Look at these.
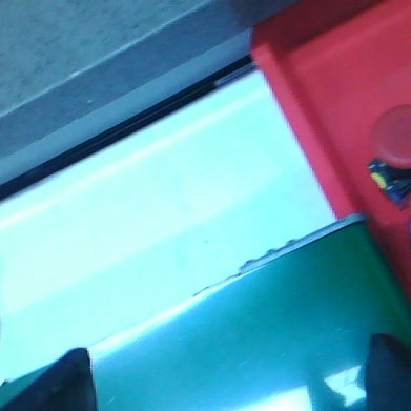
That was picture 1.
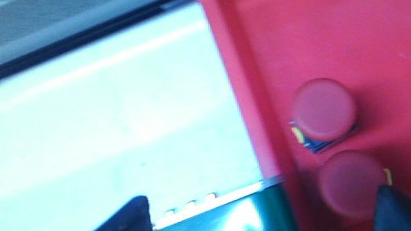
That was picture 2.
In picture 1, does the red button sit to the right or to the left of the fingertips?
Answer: right
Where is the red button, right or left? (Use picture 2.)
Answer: right
